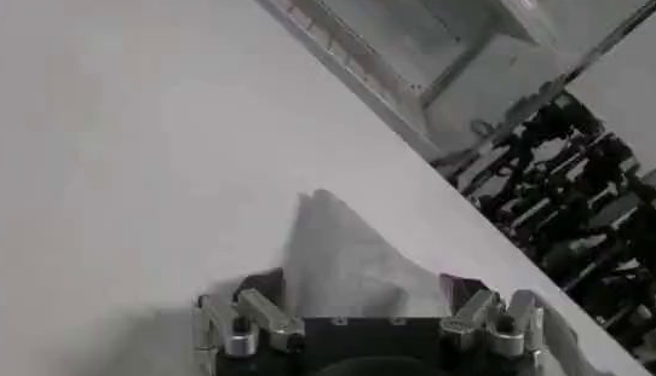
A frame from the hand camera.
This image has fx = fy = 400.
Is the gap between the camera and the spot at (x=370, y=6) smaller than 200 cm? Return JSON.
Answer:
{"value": true}
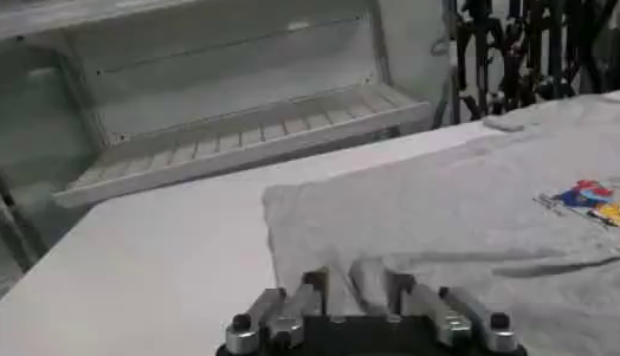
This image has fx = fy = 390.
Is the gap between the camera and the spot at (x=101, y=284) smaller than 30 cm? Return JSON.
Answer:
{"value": false}
